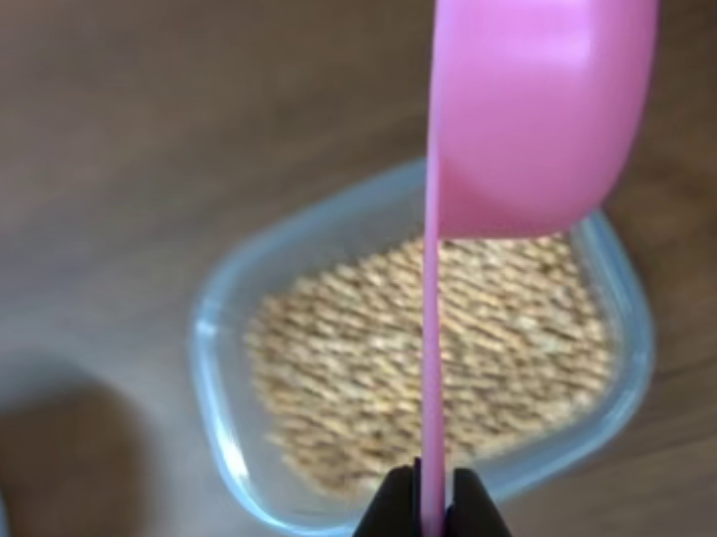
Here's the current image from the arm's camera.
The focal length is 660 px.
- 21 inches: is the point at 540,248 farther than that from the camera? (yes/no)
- no
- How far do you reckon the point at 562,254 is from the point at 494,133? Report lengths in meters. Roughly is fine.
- approx. 0.17 meters
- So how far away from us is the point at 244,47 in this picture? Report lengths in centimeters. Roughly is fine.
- approx. 37 centimeters
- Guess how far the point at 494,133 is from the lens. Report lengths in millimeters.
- approx. 91 millimeters
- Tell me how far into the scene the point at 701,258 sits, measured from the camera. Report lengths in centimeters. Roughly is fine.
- approx. 27 centimeters
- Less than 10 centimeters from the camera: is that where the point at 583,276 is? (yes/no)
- no
